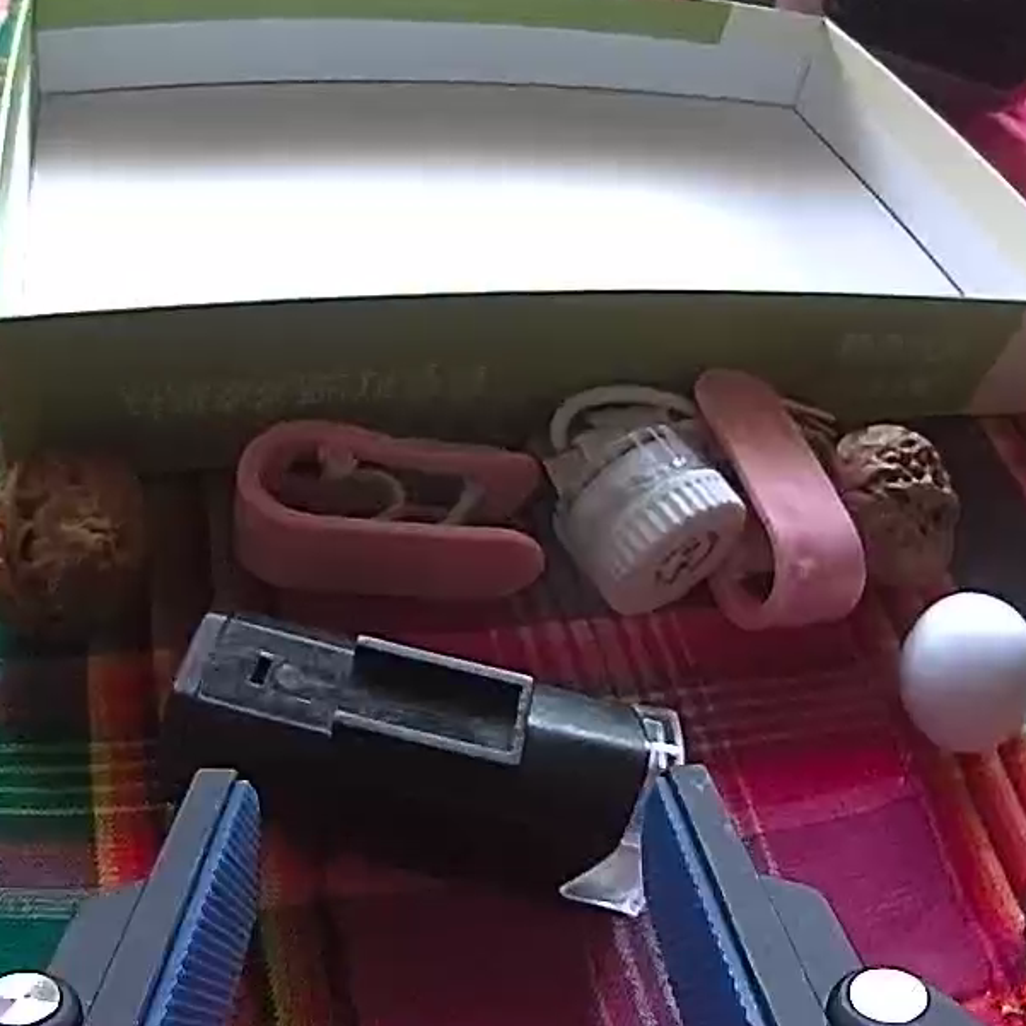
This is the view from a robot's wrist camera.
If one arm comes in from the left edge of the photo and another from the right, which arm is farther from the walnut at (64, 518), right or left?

right

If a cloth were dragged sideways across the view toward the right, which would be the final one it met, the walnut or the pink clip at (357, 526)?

the pink clip

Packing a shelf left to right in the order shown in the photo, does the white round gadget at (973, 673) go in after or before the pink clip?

after

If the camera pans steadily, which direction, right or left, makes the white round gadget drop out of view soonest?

left

